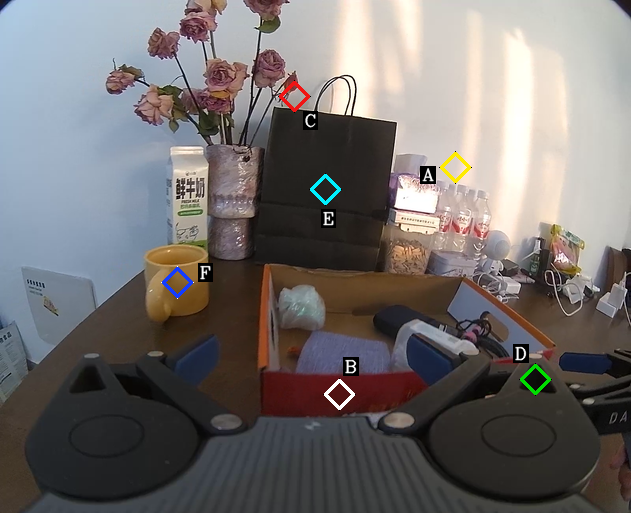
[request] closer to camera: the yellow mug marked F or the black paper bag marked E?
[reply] The yellow mug, I think.
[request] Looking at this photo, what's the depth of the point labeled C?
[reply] Looks like 610 millimetres.
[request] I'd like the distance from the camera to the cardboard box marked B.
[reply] The camera is 211 millimetres from the cardboard box marked B.
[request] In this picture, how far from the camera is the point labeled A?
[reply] Around 674 millimetres.
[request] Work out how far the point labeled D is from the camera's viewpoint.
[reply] About 72 millimetres.
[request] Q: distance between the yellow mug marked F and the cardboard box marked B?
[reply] It's about 259 millimetres.
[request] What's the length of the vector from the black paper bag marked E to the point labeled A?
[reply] 370 millimetres
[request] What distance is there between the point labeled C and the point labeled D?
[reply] Roughly 698 millimetres in a straight line.
